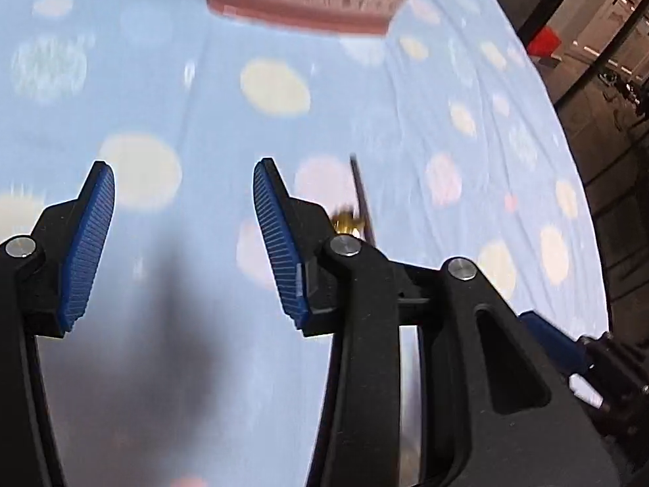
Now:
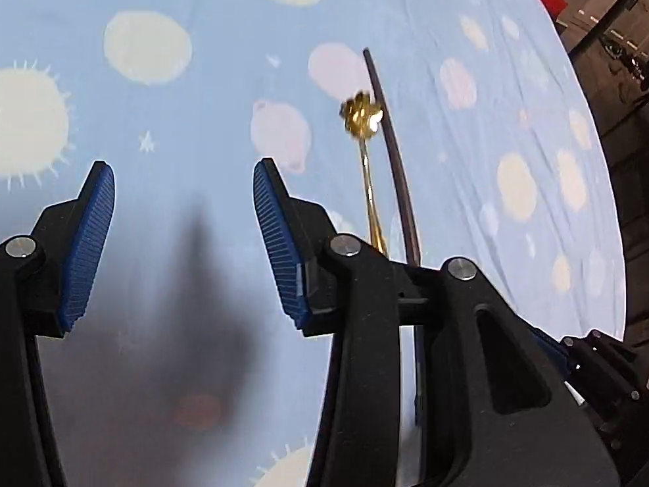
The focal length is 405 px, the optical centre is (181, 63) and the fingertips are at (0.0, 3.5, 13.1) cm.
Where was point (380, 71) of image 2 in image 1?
[365, 179]
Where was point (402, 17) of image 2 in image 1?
[391, 114]
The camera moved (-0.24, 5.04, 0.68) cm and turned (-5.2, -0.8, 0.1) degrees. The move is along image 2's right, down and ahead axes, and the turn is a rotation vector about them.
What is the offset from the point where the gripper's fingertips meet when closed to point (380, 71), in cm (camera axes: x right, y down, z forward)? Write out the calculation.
In image 1: (365, 179)
Lens distortion: too large to triangulate
Estimated depth ≈ 24.7 cm
Right of the camera ≈ 13.2 cm
Down from the camera ≈ 0.6 cm
From the fingertips = (right, down, depth) - fingertips = (13.2, 0.6, 24.7) - (0.0, 3.5, 13.1) = (13.2, -2.9, 11.6) cm
Would the fingertips close on that exact spot? no
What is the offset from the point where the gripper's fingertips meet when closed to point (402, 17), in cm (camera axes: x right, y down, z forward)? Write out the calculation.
In image 1: (391, 114)
Lens distortion: too large to triangulate
Estimated depth ≈ 28.5 cm
Right of the camera ≈ 17.4 cm
Down from the camera ≈ -3.6 cm
From the fingertips = (right, down, depth) - fingertips = (17.4, -3.6, 28.5) - (0.0, 3.5, 13.1) = (17.4, -7.1, 15.4) cm
Would the fingertips close on that exact spot? no
